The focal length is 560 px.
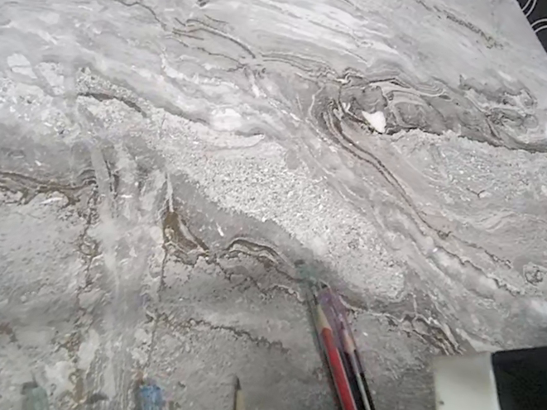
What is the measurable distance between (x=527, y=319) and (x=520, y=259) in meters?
0.045

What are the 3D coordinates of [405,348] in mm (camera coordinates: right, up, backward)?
(74, -79, -331)

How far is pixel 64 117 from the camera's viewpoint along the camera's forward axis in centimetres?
27.8

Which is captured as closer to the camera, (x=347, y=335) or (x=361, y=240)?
(x=347, y=335)

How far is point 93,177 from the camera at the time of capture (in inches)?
10.68

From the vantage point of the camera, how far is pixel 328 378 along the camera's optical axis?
0.965 feet

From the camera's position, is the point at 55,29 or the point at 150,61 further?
the point at 150,61

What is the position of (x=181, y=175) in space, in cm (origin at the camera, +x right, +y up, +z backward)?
(-5.2, 1.5, -30.1)

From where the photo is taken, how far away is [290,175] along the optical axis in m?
0.344

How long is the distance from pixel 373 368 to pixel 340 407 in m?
0.034

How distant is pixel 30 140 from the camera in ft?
0.860

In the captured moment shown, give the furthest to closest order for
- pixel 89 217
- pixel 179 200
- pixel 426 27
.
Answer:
pixel 426 27
pixel 179 200
pixel 89 217

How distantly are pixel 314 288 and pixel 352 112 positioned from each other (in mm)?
143

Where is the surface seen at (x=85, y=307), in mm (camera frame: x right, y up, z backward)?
(-86, -43, -240)

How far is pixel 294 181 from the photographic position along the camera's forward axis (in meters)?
0.345

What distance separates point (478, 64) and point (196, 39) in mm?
290

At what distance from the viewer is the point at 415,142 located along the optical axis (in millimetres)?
429

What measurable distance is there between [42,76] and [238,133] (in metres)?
0.116

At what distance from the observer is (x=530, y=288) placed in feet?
1.380

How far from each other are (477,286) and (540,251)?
0.089 m

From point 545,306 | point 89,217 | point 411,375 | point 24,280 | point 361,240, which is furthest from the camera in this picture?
point 545,306

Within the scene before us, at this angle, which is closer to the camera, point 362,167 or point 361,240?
point 361,240

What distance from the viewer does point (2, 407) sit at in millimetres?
205
